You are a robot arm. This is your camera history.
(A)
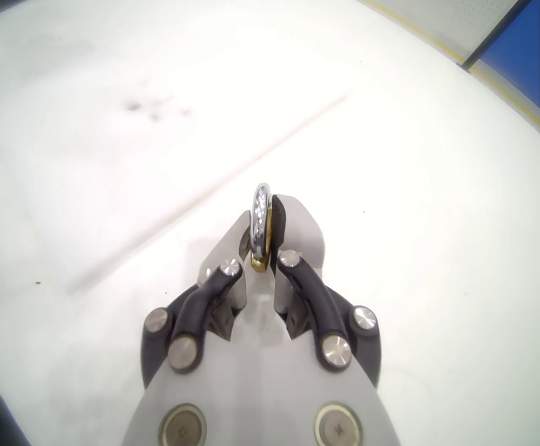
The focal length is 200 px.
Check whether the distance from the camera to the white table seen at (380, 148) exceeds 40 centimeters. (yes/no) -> No
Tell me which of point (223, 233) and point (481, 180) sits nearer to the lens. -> Point (223, 233)
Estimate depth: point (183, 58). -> 21.5 centimeters
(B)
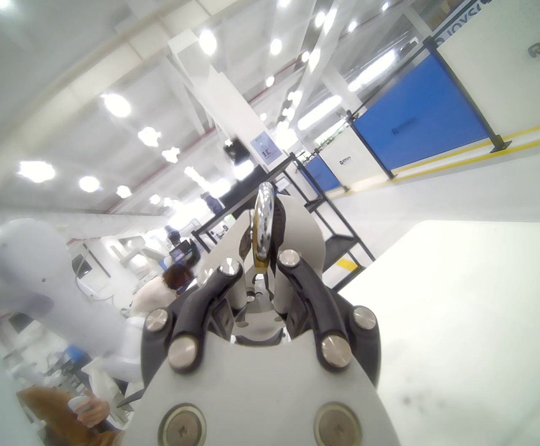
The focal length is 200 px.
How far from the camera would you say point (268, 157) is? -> 357.8 centimeters
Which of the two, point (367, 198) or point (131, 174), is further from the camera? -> Point (131, 174)
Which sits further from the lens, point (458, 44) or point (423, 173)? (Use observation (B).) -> Point (423, 173)
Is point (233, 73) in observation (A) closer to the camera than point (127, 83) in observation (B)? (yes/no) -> Yes
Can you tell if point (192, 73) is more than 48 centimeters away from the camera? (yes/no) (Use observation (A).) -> No
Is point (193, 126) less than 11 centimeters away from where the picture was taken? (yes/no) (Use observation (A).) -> No
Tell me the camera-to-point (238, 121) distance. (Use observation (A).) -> 19.3 centimeters
